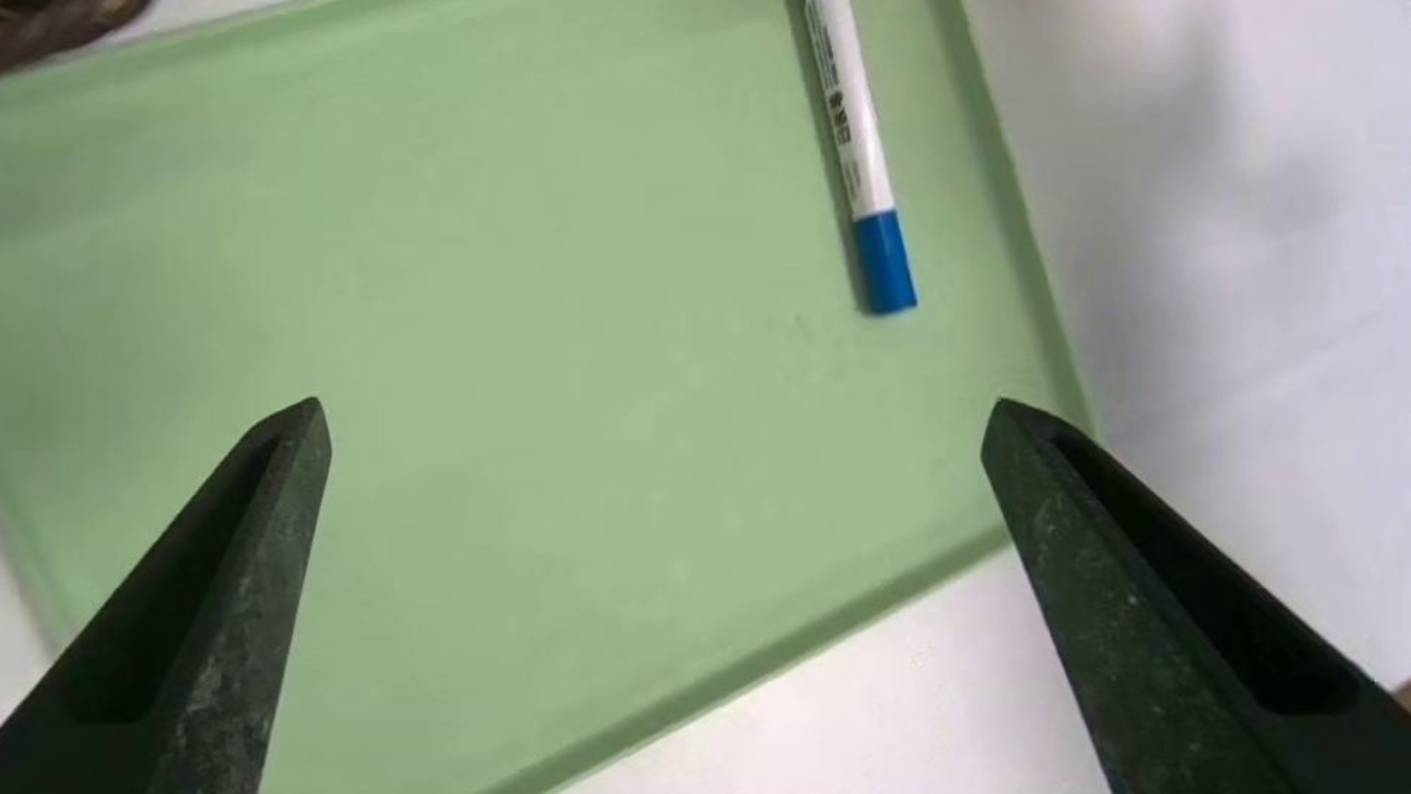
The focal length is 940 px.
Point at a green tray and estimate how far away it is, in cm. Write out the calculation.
Pixel: (435, 199)
Edge pixels: (13, 557), (990, 102)
Apparent span = √((990 - 13)² + (557 - 102)²) = 1078 px
Real span ≈ 39.0 cm
Distance from the camera = focal length × real span / apparent span = 940 × 39.0 / 1078 = 34.0 cm
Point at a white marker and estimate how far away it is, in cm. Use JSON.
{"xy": [863, 170], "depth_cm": 35.0}
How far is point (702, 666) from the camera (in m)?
0.345
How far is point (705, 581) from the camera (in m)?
0.346
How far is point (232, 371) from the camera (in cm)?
29.8
